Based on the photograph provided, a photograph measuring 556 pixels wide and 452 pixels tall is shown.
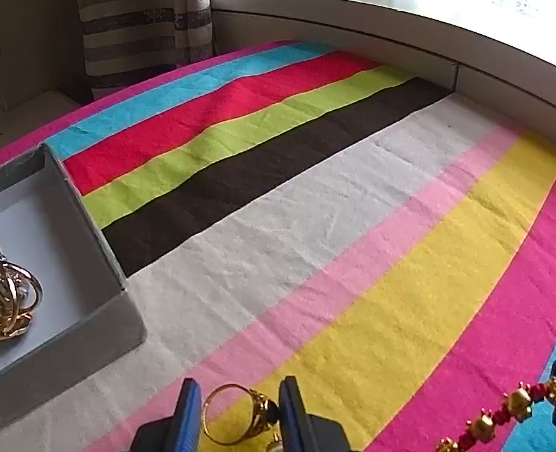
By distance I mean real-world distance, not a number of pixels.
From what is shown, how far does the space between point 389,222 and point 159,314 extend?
126 millimetres

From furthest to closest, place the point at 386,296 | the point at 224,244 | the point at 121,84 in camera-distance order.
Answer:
the point at 121,84
the point at 224,244
the point at 386,296

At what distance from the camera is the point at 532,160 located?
26.7 cm

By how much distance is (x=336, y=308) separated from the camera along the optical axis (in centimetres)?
16.2

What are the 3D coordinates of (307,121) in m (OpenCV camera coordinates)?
(0.023, -0.080, 0.292)

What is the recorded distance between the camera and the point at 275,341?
151 mm

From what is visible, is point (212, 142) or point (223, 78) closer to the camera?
point (212, 142)

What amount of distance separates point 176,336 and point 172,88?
285 millimetres

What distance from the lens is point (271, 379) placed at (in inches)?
5.44

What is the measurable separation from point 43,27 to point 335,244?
3.299ft

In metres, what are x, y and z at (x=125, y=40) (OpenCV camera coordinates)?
(-0.280, -0.372, 0.658)

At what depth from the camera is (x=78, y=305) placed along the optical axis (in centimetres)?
16.3

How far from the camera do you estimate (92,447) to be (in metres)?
0.115

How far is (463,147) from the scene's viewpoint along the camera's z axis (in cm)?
26.9

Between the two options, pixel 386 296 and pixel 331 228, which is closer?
pixel 386 296

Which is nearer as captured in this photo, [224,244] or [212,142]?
[224,244]

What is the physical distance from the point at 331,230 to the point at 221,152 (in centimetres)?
10.1

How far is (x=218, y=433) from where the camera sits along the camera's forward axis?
0.122 m

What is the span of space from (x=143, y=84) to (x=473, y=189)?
0.328 metres

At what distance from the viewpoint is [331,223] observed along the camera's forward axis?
0.204 meters

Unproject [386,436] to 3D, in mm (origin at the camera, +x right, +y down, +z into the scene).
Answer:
(40, 72, 120)

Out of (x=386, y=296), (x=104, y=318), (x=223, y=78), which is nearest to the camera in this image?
(x=104, y=318)

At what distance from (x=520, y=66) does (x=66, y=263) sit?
395 millimetres
